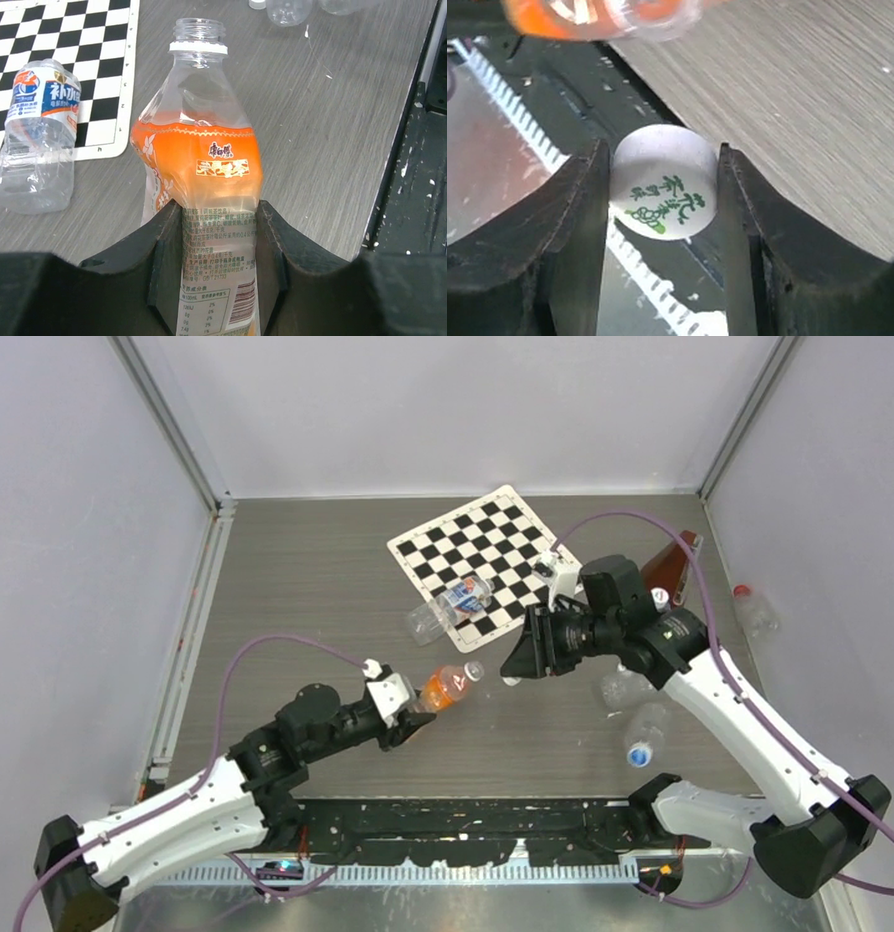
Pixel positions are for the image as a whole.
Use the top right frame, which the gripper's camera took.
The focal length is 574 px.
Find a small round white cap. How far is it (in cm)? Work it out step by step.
Location: (664, 189)
Opposite edges: (663, 125), (663, 240)
Size in pixels = 240 - 125 = 115 px
True size ≈ 3.1 cm
Depth = focal length * true size / size in pixels = 574 * 3.1 / 115 = 15.5 cm
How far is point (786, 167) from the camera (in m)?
0.383
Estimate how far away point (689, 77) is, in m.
0.421
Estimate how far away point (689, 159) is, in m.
0.139
